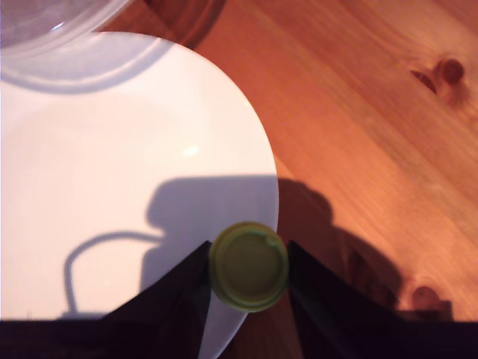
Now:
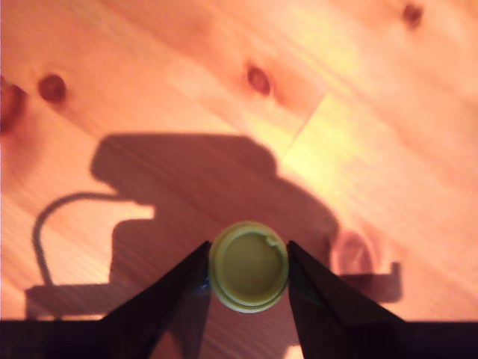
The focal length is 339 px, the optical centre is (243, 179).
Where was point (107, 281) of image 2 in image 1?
out of view
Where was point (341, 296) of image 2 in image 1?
on the gripper
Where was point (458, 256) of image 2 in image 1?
out of view
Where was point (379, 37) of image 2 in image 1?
out of view
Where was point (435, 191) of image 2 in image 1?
out of view
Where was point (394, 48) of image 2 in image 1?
out of view
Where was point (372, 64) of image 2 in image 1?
out of view
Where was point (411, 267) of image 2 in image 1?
out of view
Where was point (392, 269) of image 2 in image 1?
out of view
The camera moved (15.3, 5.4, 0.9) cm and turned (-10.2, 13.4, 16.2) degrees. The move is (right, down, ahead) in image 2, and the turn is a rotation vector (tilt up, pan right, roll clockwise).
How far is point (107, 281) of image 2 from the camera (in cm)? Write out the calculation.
In image 1: out of view, so can't triangulate
Depth by eye ≈ 16.4 cm
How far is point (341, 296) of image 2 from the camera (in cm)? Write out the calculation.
In image 1: it moves with the camera, so can't triangulate
Depth by eye ≈ 8.9 cm
